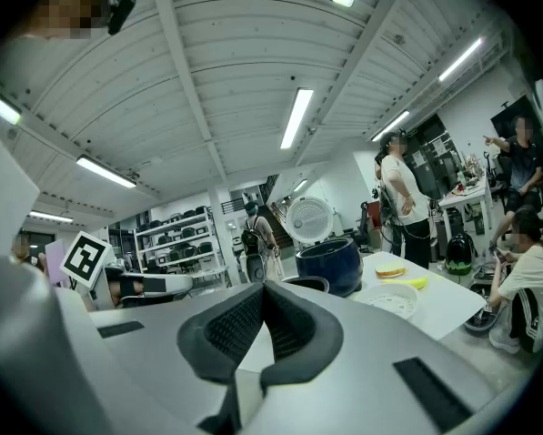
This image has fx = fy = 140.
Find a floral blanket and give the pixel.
no floral blanket visible
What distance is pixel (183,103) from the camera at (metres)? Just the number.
1.22
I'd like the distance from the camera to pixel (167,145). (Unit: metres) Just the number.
1.76
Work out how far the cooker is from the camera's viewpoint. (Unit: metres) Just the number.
0.48
